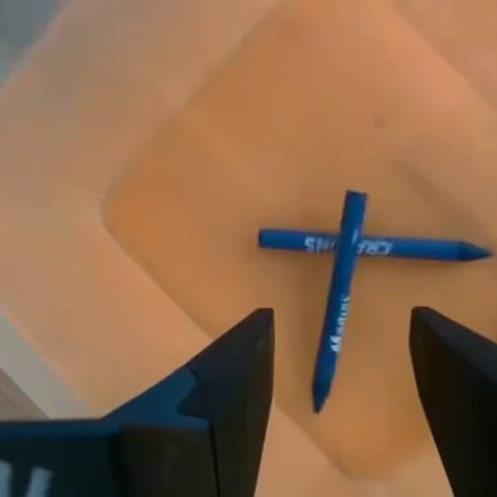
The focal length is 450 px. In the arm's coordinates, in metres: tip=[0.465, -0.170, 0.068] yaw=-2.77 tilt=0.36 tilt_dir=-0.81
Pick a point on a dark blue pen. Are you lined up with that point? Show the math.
Dark blue pen: at (314, 242)
Going straight down, the gripper lands at: (357, 291)
Gap right in the image: about -0.017 m
Gap up in the image: about 0.018 m
Image right, in the arm's axes = (cos(yaw), sin(yaw)) = (cos(-2.77), sin(-2.77)) = (-0.932, -0.363)
Image up, in the arm's axes = (-sin(yaw), cos(yaw)) = (0.363, -0.932)
Move = gap right * image right + gap up * image up = -0.017 * (-0.932, -0.363) + 0.018 * (0.363, -0.932) = (0.022, -0.011) m
Goal = tip + move = (0.465, -0.170) + (0.022, -0.011) = (0.487, -0.181) m
Length of the move = sqrt(0.022^2 + (-0.011)^2) = 0.025 m
Lined up (within 0.02 m)? 0.025 >= 0.02, so no
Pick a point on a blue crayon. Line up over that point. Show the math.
Blue crayon: at (356, 199)
Going straight down, the gripper lands at: (357, 291)
Gap right in the image: about 0.000 m
Gap up in the image: about 0.035 m
Image right, in the arm's axes = (cos(yaw), sin(yaw)) = (cos(-2.77), sin(-2.77)) = (-0.932, -0.363)
Image up, in the arm's axes = (-sin(yaw), cos(yaw)) = (0.363, -0.932)
Move = gap right * image right + gap up * image up = 0.000 * (-0.932, -0.363) + 0.035 * (0.363, -0.932) = (0.013, -0.033) m
Goal = tip + move = (0.465, -0.170) + (0.013, -0.033) = (0.478, -0.203) m
Length of the move = sqrt(0.013^2 + (-0.033)^2) = 0.035 m
Lined up before the move (within 0.02 m)? 0.035 >= 0.02, so no
